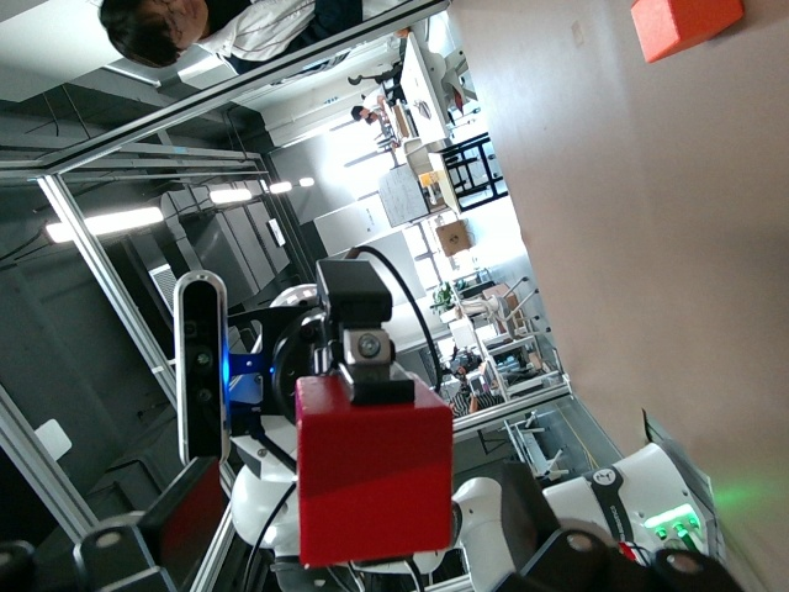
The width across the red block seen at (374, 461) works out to 5 cm.
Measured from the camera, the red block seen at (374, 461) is 15 cm away.
